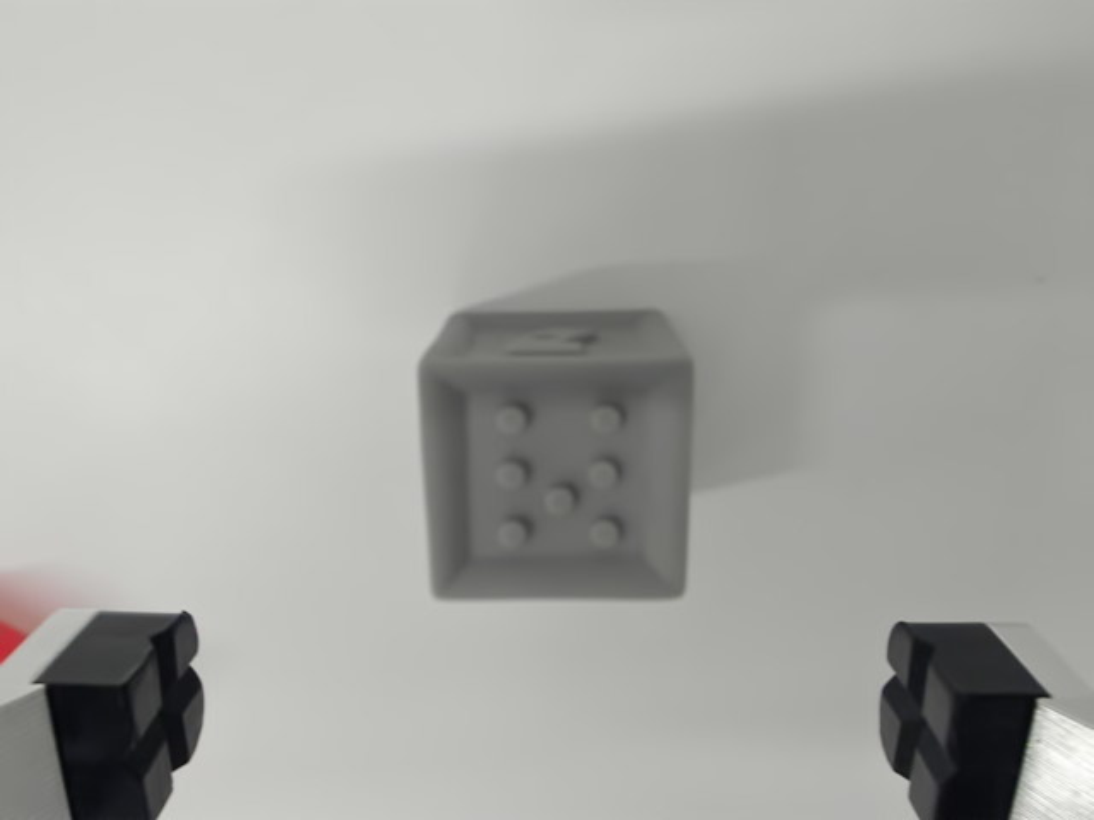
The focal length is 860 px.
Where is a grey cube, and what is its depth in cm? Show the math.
Pixel: (556, 414)
Edge pixels: (424, 454), (689, 454)
Size in pixels = 689 − 424 = 265 px
Physical size ≈ 5.4 cm
Distance = focal length × physical size / size in pixels = 860 × 5.4 / 265 = 17.5 cm
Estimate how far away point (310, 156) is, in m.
0.21
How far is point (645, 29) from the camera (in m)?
0.20
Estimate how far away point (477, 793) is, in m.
0.27
